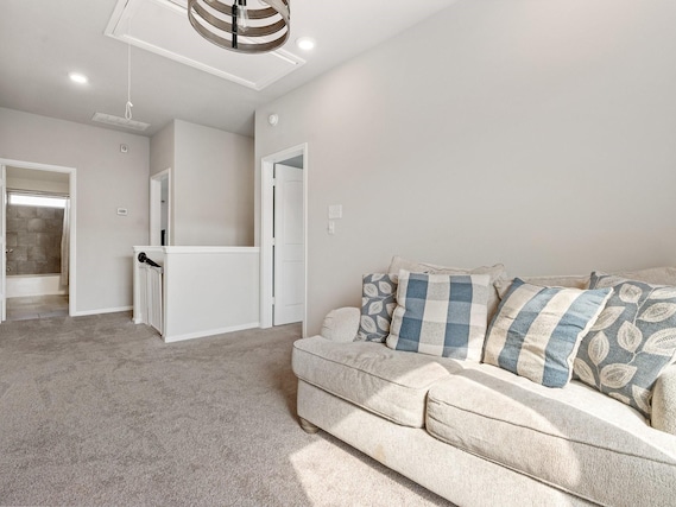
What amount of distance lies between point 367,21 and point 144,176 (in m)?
4.24

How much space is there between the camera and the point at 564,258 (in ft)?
6.37

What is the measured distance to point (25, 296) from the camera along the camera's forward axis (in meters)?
7.03

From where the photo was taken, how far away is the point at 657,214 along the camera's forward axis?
1659 mm

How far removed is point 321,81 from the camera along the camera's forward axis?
11.2 ft

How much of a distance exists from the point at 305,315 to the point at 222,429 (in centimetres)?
176

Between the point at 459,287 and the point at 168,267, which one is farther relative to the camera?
the point at 168,267

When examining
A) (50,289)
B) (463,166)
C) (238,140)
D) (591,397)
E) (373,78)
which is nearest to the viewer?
(591,397)

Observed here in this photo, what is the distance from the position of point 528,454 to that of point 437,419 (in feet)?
1.04

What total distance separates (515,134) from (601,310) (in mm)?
1172

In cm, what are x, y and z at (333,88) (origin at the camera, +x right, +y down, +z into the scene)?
(-4, -151, 331)

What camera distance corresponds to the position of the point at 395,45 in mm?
2784

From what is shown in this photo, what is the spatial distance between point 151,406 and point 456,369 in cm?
181

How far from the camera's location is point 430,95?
254 centimetres

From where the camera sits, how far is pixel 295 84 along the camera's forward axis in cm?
364

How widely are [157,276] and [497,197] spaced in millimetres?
3442

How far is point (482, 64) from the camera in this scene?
2271 millimetres

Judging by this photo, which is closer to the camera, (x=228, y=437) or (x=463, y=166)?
(x=228, y=437)

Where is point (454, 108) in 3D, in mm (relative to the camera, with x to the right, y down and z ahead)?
(781, -970, 2413)

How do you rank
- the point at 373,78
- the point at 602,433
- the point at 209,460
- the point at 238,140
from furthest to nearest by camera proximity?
the point at 238,140 → the point at 373,78 → the point at 209,460 → the point at 602,433

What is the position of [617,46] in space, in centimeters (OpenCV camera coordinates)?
(137, -102, 176)

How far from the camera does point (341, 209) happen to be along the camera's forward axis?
325cm

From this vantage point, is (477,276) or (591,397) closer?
(591,397)
